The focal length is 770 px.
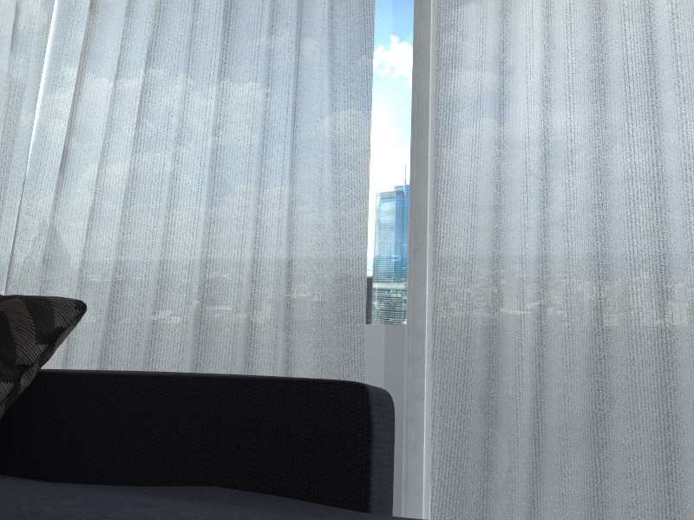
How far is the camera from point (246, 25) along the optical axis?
2275mm

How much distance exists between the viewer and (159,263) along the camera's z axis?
214 centimetres

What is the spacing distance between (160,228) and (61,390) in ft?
2.80

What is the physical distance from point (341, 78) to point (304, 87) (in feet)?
0.36

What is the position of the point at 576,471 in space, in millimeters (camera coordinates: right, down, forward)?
(500, 461, 1709)

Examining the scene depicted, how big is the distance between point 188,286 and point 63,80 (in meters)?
0.84

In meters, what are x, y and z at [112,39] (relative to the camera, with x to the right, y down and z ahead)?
(-0.76, -0.71, 2.42)

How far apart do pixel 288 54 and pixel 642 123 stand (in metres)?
1.01

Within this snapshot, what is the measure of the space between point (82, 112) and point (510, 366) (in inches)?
58.0

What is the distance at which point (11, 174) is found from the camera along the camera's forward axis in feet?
7.81

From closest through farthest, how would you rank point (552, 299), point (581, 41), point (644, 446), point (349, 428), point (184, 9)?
point (349, 428) → point (644, 446) → point (552, 299) → point (581, 41) → point (184, 9)

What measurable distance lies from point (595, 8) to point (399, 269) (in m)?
0.83

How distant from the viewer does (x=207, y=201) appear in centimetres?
212

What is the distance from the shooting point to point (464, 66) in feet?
6.55

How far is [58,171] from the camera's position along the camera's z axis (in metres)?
2.38

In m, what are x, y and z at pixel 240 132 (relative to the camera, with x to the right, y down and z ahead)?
(-0.31, -0.37, 2.20)

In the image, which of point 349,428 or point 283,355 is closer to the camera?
point 349,428

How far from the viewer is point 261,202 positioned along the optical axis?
2.10m

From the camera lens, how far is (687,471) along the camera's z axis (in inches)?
64.5

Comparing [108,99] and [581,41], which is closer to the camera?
[581,41]

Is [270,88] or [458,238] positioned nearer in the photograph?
[458,238]

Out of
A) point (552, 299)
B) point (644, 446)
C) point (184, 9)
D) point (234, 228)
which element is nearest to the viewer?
point (644, 446)

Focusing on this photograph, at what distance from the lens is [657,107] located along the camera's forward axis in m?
1.82
